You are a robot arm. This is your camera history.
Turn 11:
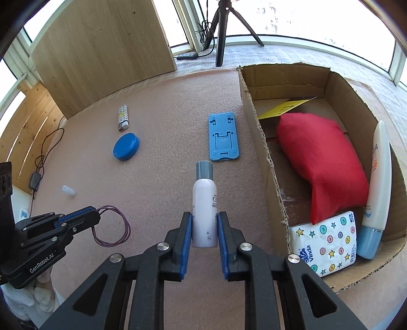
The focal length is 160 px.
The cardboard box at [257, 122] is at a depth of 12.5 centimetres.
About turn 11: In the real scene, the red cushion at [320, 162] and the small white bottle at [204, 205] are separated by 10.2 centimetres, point to point.
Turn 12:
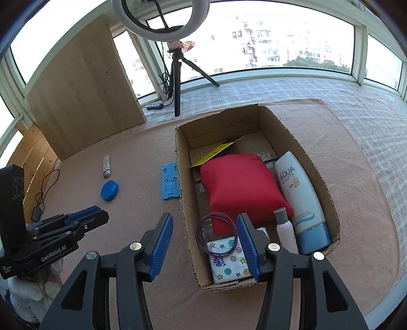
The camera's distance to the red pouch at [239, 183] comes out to 19.4 centimetres.
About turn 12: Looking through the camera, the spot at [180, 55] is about 33.2 centimetres away.
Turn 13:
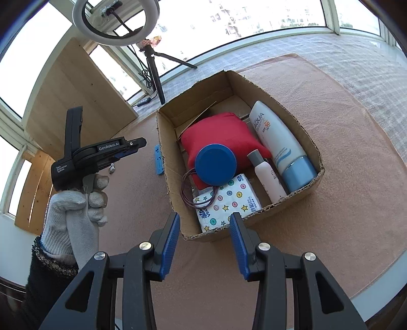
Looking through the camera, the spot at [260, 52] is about 36.0 centimetres away.
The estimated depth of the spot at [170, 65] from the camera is 48.0 centimetres.
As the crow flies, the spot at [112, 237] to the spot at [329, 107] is 51.4 centimetres.
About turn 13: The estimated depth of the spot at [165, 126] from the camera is 28.3 centimetres.
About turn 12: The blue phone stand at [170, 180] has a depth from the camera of 28.4 centimetres.
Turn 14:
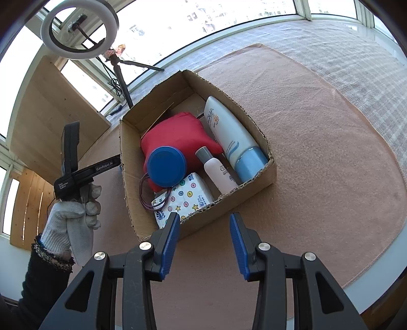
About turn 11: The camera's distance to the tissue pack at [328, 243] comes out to 9.3 centimetres.
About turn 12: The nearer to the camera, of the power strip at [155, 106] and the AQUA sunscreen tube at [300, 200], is the AQUA sunscreen tube.
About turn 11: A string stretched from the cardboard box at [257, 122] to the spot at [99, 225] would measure 25.4 centimetres.
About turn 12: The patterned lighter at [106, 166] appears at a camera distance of 36.2 centimetres.
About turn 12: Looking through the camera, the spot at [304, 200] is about 16.4 centimetres away.
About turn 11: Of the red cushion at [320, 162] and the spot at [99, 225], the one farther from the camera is the spot at [99, 225].
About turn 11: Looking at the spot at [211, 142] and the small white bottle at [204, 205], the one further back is the spot at [211, 142].
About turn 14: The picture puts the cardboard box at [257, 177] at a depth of 12.4 centimetres.
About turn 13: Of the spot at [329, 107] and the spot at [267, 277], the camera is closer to the spot at [267, 277].
